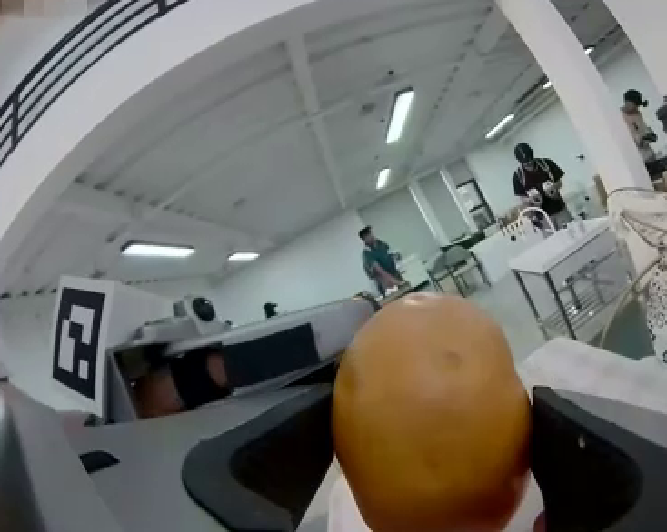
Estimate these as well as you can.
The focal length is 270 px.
The estimated depth of pixel [640, 206] from the camera is 0.65 meters.
The distance between the lens and pixel [208, 216] is 3.60 meters.
Measured from the camera, the closer of pixel [417, 17] and the food @ [429, 420] is the food @ [429, 420].
The distance between the lens and pixel [213, 224] is 3.80 meters.
Pixel [397, 53] sits 2.04 meters from the camera.
